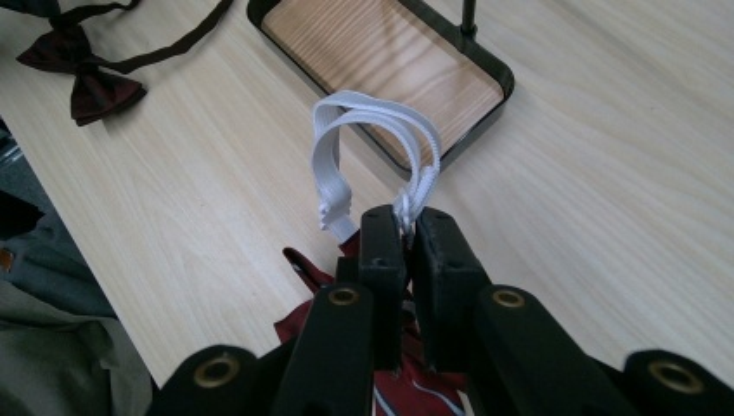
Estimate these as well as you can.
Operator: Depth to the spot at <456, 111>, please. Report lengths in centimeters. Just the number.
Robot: 26.7
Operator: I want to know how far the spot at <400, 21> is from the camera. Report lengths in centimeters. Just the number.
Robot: 29.0
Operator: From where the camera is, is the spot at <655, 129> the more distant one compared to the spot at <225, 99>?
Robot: no
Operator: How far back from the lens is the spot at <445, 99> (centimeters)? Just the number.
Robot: 27.1
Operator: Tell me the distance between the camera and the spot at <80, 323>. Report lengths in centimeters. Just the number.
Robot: 36.1
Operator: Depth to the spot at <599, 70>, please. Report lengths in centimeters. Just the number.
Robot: 27.0
